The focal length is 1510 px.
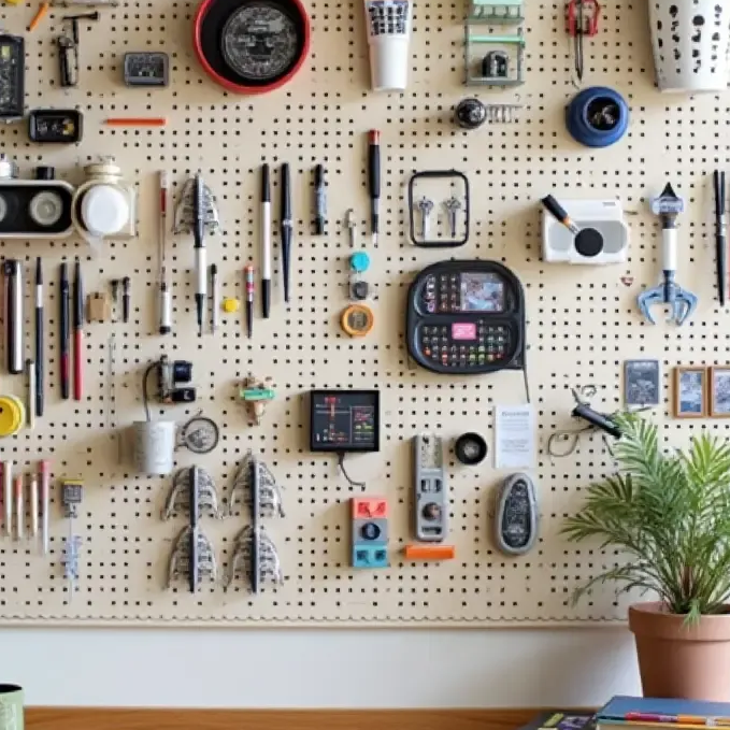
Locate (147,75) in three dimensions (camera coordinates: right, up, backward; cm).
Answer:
(-36, 48, -249)

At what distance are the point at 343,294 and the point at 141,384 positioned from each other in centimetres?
37

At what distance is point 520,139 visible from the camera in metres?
2.54

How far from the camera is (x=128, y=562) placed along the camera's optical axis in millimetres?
2517

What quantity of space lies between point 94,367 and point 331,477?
17.2 inches

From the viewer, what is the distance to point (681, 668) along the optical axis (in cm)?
236

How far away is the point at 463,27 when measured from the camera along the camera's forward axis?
2524 mm

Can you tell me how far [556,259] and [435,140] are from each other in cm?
28

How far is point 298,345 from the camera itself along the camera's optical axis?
2.52m

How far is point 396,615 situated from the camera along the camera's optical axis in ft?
8.31

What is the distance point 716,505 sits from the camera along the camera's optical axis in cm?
240

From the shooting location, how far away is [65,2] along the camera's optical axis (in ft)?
8.17

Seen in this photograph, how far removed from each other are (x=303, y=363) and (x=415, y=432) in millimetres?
219

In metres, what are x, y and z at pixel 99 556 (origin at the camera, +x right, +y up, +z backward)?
(-0.44, -0.32, -2.51)

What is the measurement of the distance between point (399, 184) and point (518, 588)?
0.70 meters

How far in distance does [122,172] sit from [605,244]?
81 cm

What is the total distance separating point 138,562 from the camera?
252cm

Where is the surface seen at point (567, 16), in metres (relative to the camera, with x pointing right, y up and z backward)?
(0.34, 0.58, -2.53)
